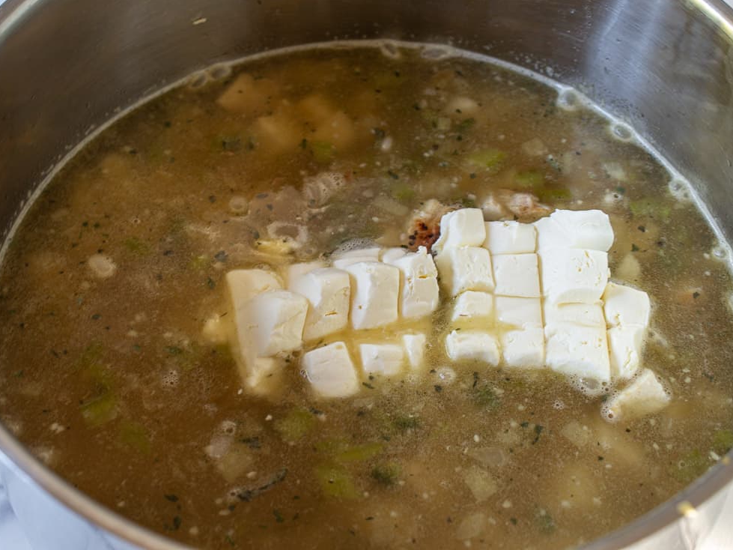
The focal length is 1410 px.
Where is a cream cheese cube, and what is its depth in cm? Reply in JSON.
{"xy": [324, 300], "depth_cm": 44.1}
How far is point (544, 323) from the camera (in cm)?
44.9
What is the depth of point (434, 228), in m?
0.480
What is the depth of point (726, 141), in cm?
49.2
